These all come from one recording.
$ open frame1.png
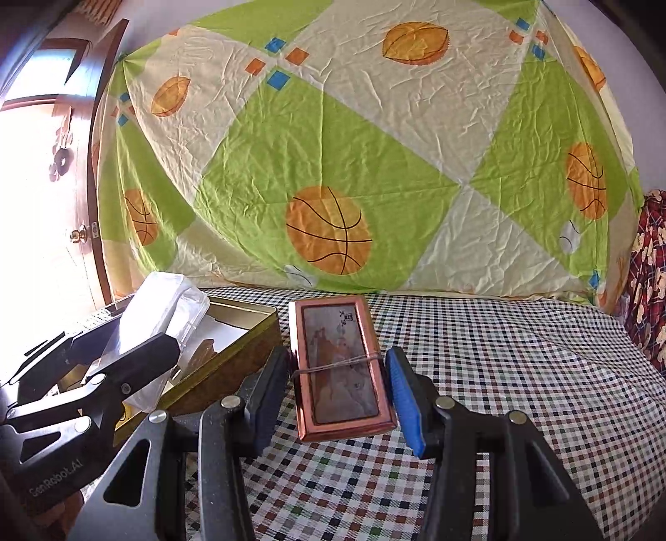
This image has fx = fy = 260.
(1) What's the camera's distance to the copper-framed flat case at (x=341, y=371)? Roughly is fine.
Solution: Maybe 4 inches.
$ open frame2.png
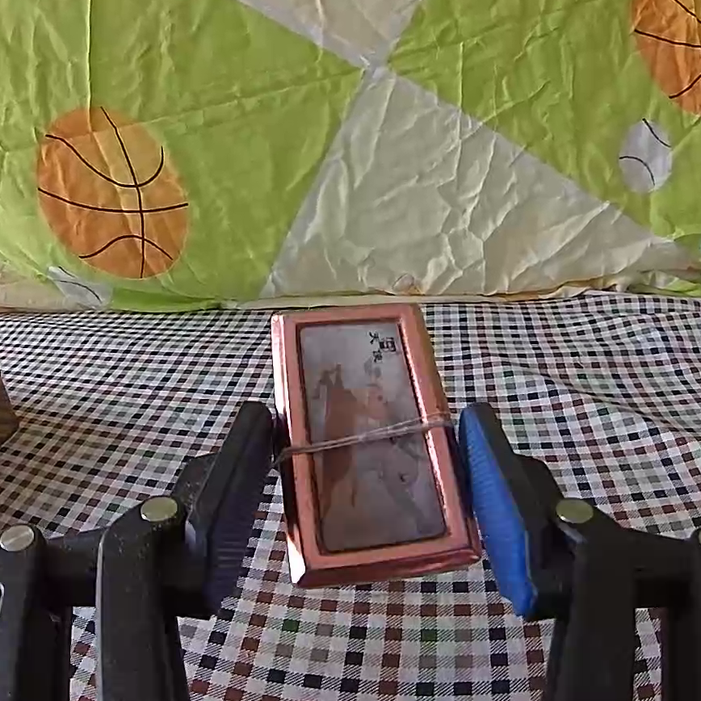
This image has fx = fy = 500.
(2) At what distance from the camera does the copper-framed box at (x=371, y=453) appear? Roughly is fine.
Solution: Estimated at 4 inches.
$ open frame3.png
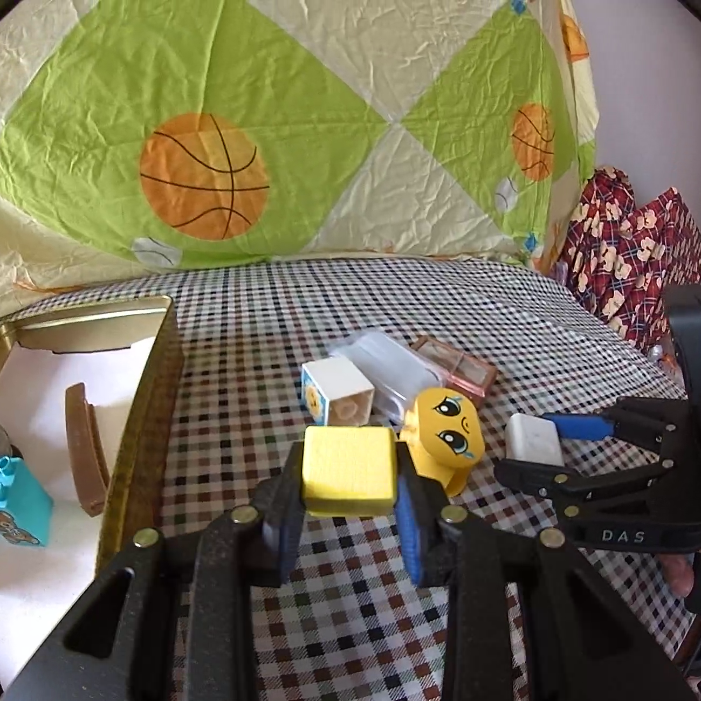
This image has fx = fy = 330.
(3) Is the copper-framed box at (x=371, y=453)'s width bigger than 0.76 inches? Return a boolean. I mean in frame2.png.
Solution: True
